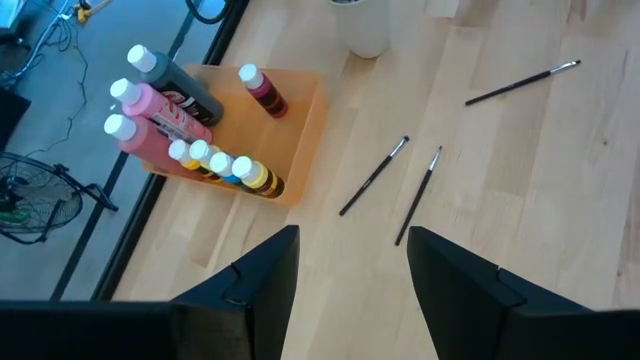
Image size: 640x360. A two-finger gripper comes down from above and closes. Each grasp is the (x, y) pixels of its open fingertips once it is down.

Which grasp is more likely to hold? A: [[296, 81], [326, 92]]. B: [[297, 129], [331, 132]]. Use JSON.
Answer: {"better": "B", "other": "finger_hits_object"}

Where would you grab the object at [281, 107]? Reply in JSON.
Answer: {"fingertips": [[303, 120], [331, 125]]}

